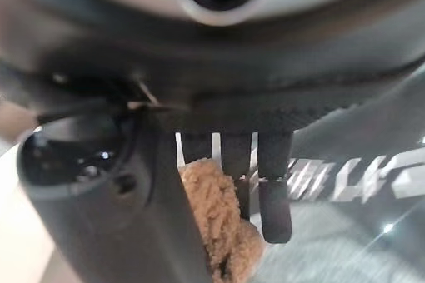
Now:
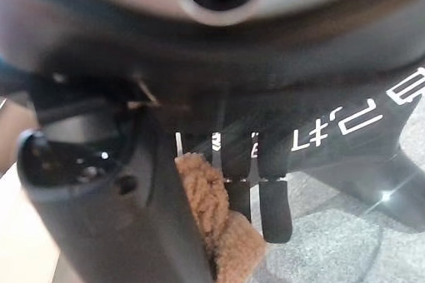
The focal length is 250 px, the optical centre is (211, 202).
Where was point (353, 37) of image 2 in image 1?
on the gripper
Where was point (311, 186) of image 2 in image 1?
[324, 213]
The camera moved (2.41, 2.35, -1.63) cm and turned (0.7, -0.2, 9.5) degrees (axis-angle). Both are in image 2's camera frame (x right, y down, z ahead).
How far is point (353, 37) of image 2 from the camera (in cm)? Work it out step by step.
In image 1: it moves with the camera, so can't triangulate
Depth: about 4.6 cm
